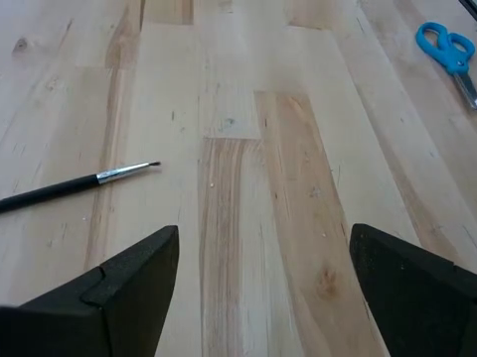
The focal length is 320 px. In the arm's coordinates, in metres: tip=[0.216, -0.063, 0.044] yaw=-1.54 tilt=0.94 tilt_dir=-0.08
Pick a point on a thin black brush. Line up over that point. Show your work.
Thin black brush: at (34, 198)
Where the gripper would land: (239, 285)
Gap right in the picture ≈ -0.107 m
Gap up in the picture ≈ 0.039 m
Picture right, in the arm's axes = (cos(yaw), sin(yaw)) = (cos(-1.54), sin(-1.54)) = (0.031, -1.000)
Picture up, in the arm's axes = (-sin(yaw), cos(yaw)) = (1.000, 0.031)
Move = gap right · picture right + gap up · picture up = -0.107 · (0.031, -1.000) + 0.039 · (1.000, 0.031) = (0.036, 0.108) m
Target = tip + move = (0.216, -0.063) + (0.036, 0.108) = (0.252, 0.045) m
Distance to move = √(0.036² + 0.108²) = 0.114 m
Lined up already (within 0.02 m)? 0.114 ≥ 0.02, so no
